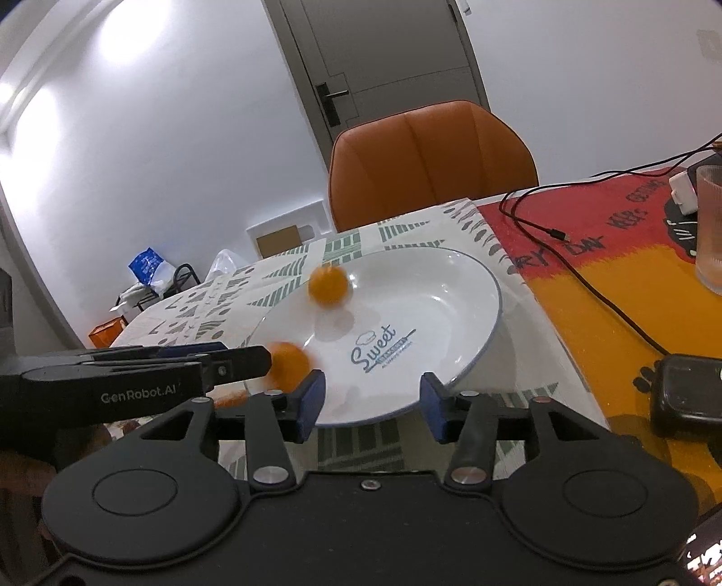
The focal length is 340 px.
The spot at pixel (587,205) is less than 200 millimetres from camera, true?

no

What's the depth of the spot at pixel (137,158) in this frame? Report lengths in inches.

58.4 inches

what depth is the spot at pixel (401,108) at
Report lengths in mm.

1450 millimetres

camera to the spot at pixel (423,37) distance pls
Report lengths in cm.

125.1 centimetres

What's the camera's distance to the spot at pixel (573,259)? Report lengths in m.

0.291 metres

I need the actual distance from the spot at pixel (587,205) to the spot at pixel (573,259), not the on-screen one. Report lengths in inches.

6.1 inches

